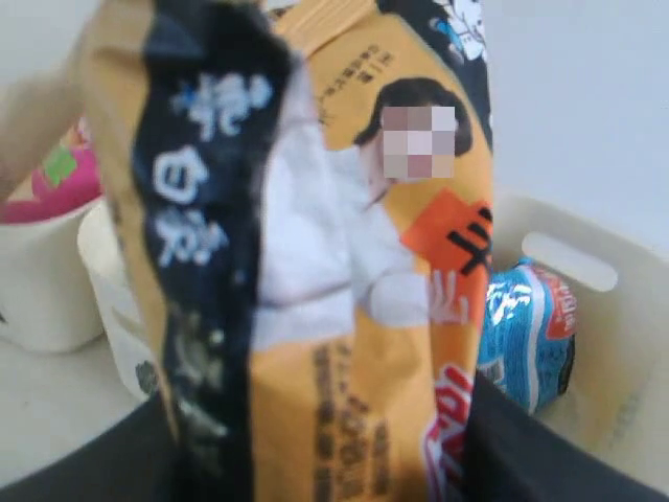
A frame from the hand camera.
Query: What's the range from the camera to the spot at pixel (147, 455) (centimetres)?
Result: 6.3 centimetres
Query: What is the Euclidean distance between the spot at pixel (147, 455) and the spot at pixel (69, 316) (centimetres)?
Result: 38.0 centimetres
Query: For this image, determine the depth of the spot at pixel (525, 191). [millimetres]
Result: 432 millimetres
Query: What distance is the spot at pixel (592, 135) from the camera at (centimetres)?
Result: 38.5 centimetres
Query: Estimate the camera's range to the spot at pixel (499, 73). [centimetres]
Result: 38.8 centimetres
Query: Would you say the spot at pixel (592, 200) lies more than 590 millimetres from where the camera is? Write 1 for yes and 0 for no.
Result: 0
